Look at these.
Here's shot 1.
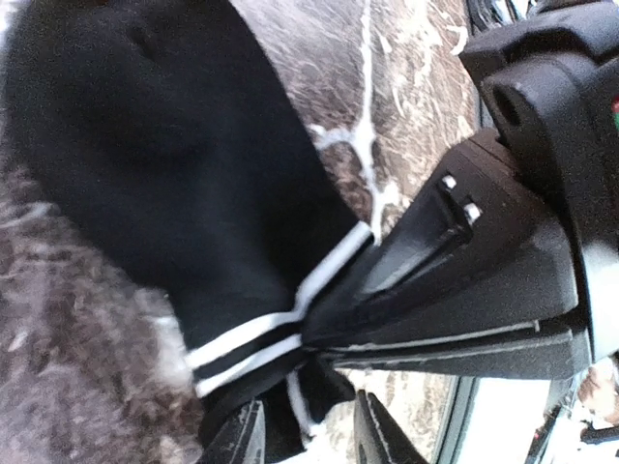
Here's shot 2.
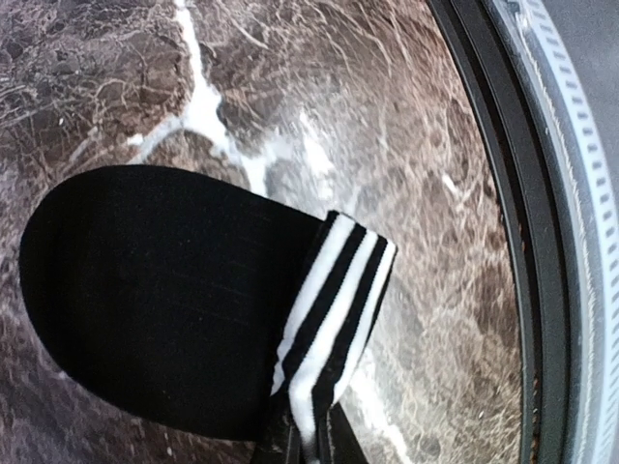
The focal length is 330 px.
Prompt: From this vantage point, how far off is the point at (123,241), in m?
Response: 0.087m.

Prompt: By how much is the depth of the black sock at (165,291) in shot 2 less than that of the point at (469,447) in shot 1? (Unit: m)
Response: 0.126m.

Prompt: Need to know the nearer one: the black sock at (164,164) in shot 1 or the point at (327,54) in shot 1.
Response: The black sock at (164,164) in shot 1.

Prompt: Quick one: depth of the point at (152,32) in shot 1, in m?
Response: 0.074m.

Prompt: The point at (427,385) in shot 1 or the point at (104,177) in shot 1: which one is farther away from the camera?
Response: The point at (427,385) in shot 1.

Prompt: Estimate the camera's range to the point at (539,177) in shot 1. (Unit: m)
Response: 0.050m.

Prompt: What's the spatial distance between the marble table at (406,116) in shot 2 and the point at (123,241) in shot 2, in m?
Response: 0.108m.

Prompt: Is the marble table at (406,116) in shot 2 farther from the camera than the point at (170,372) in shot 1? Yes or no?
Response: Yes.

